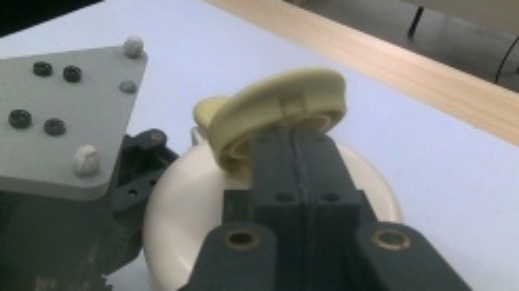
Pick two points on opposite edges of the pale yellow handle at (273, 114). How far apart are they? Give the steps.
Actual size: about 3.3 cm
Endpoints: (211, 146), (343, 80)
Apparent size = sqrt((343 - 211)^2 + (146 - 80)^2) = 148 px
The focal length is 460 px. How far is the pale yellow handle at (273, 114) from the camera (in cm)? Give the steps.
Distance from the camera = focal length * actual size / apparent size = 460 * 3.3 / 148 = 10.3 cm
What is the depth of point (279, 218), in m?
0.077
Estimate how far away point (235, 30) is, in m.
0.453
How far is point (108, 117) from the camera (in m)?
0.107
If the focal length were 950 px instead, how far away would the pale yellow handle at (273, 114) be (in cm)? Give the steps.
Distance from the camera = focal length * actual size / apparent size = 950 * 3.3 / 148 = 21.2 cm
